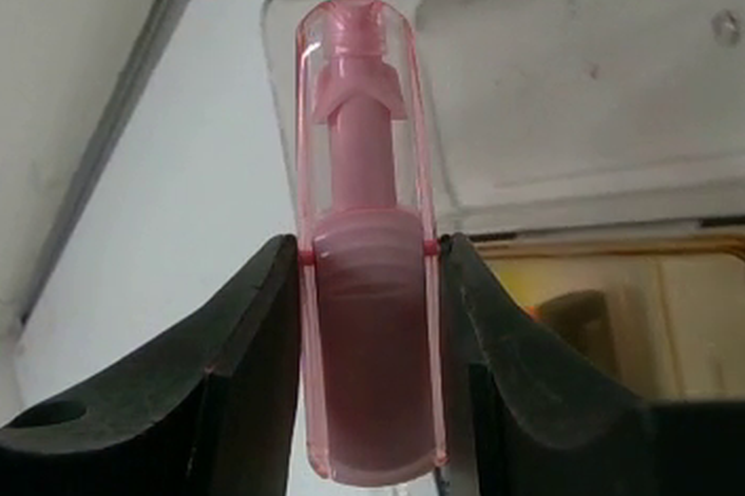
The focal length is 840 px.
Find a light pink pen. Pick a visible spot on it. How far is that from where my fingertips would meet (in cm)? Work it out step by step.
Where the fingertips would meet: pixel (373, 251), depth ~ 14.9 cm
Light pink pen: pixel (364, 188), depth ~ 14.5 cm
Forward = object depth - fingertip depth = 14.5 - 14.9 = -0.4 cm
Right of the fingertips ~ -0.2 cm
Down from the fingertips ~ -1.1 cm
Straight-line distance = sqrt(forward**2 + right**2 + down**2) = sqrt((-0.4)**2 + (-0.2)**2 + (-1.1)**2) = 1.2 cm
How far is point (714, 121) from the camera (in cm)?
20.1
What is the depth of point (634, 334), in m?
0.22
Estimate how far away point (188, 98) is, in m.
0.45
